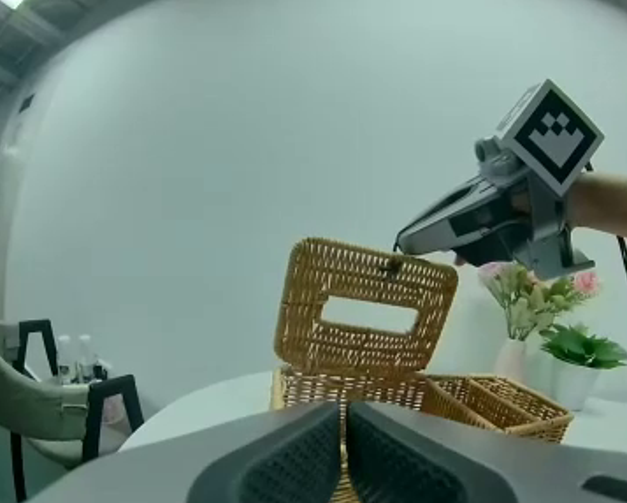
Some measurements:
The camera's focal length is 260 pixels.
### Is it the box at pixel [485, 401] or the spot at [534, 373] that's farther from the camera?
spot at [534, 373]

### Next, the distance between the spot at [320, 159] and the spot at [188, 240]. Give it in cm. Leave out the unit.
44.4

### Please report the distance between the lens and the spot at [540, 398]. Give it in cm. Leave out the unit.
23.2

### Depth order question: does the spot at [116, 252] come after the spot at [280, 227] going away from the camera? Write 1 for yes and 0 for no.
1

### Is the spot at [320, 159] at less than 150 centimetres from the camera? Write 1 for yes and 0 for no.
1

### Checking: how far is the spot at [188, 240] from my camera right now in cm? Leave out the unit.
76.6

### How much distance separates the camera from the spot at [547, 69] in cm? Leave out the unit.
54.1

